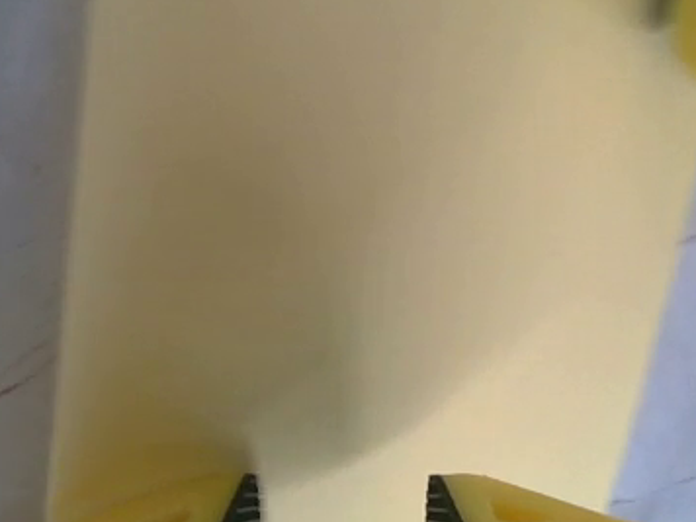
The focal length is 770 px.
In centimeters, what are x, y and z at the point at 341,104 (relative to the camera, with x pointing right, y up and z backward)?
(-0.1, 1.6, -7.9)

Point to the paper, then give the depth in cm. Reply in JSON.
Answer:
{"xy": [366, 102], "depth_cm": 8.0}

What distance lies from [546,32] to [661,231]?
4.3 centimetres

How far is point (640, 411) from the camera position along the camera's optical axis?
13.4 cm

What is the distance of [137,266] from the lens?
0.07 meters

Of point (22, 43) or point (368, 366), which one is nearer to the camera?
point (22, 43)

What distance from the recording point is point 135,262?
7.4cm

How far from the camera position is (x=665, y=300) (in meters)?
0.12

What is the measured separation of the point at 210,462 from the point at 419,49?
0.05 meters

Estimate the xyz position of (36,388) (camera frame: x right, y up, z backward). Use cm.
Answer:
(-3.0, -1.2, -7.4)

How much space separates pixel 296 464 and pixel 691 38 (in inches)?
2.77

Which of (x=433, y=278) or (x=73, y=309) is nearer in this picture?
(x=73, y=309)

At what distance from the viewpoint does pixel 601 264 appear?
11.2cm

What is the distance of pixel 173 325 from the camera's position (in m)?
0.08

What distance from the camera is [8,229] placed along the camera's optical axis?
0.219 ft

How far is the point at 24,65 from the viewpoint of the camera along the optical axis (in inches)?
2.44

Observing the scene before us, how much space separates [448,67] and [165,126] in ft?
0.11
